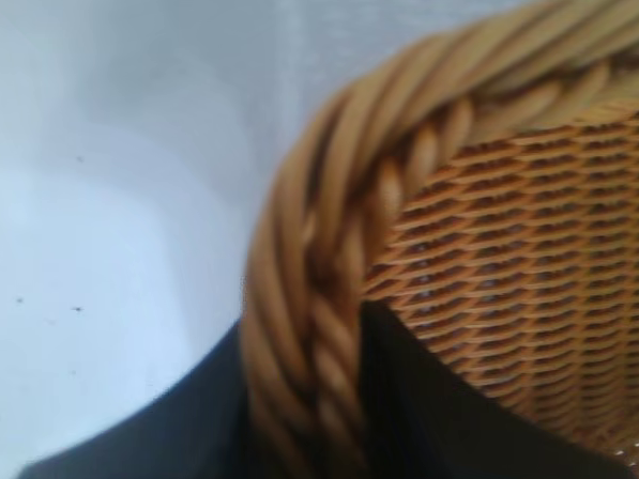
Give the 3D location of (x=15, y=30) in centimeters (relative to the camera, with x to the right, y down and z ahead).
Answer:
(-7.1, -4.9, 13.1)

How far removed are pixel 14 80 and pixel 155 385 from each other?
0.306 ft

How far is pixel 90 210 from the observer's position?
0.487 ft

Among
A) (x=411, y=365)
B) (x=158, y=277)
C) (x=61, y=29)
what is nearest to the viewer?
(x=411, y=365)

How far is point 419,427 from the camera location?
71mm

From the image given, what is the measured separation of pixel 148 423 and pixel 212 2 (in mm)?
111

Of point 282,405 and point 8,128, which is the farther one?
point 8,128

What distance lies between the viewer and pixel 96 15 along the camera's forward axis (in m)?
0.135

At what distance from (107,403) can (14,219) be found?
2.40 inches

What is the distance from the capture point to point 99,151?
14.5 centimetres

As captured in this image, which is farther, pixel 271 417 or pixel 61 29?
pixel 61 29

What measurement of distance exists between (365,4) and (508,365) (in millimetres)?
125

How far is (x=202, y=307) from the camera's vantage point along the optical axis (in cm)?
16.7

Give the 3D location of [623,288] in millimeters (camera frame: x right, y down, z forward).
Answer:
(104, 17, 192)

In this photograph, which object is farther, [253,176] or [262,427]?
[253,176]

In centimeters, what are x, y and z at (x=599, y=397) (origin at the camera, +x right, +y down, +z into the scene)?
(10.3, 5.8, 20.6)

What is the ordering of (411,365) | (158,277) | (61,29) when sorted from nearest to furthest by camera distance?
1. (411,365)
2. (61,29)
3. (158,277)

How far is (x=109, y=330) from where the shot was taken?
0.526 ft

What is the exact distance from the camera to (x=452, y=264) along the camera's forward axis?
0.171 meters

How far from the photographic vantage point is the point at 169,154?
15.0cm

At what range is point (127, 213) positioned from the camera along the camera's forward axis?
0.152 metres

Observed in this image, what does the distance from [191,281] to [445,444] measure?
0.112m

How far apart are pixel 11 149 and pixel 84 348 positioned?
5.8 centimetres
